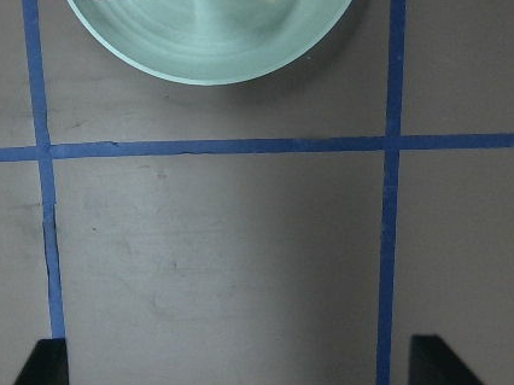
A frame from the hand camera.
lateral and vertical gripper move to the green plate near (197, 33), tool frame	left by 0.009 meters; up by 0.112 meters
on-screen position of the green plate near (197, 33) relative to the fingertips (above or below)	above
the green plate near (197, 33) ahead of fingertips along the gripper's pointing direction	0.221 meters
